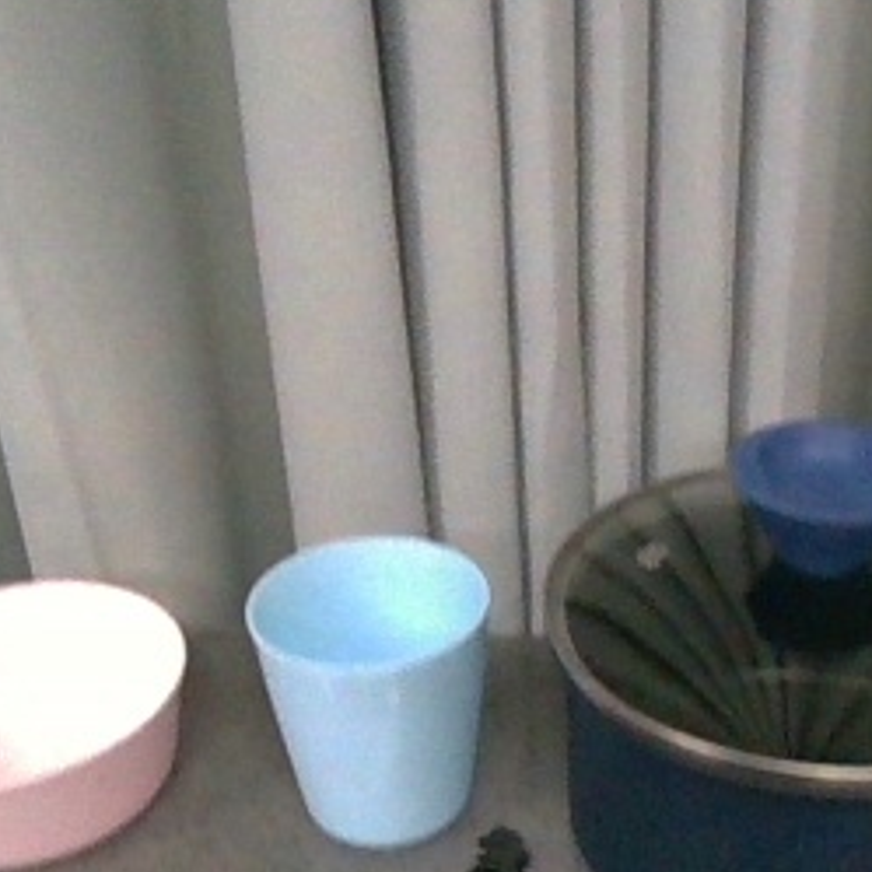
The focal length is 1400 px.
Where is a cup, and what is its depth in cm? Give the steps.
Location: (365, 625)
Edge pixels: (367, 537), (367, 845)
Apparent size = 845 - 537 = 308 px
True size ~ 10.7 cm
Distance from the camera = focal length * true size / apparent size = 1400 * 10.7 / 308 = 48.6 cm
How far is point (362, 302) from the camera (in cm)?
49.0
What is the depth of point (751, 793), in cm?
37.1
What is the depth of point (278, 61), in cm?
44.4
